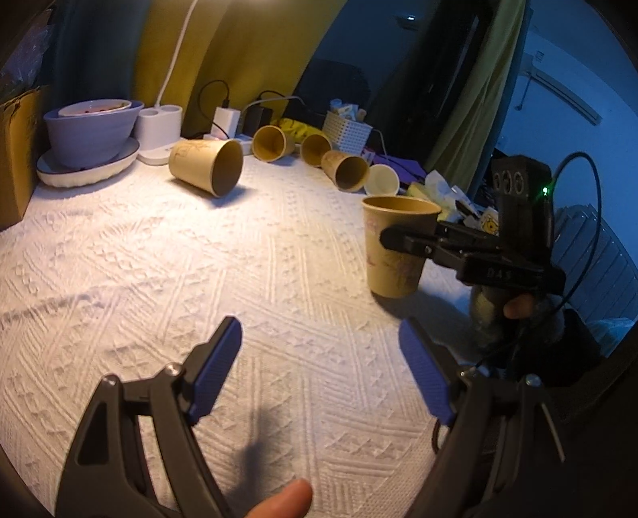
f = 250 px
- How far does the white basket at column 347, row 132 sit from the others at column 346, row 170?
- 6.7 inches
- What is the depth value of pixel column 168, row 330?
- 5.3 inches
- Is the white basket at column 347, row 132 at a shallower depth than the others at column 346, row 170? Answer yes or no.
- No
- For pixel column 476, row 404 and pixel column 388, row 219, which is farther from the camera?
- Pixel column 388, row 219
